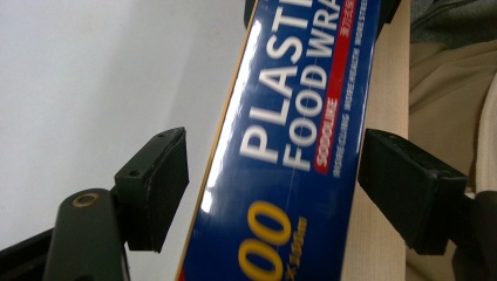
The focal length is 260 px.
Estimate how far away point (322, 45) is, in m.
0.10
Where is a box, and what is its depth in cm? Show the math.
Pixel: (267, 233)
Endpoints: (220, 130), (357, 152)
Apparent span = √((357 − 220)² + (152 − 130)²) = 139 px
True span ≈ 4.9 cm
Depth = focal length × true span / apparent span = 260 × 4.9 / 139 = 9.2 cm
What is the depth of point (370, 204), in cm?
19.5
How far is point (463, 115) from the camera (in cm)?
20.9
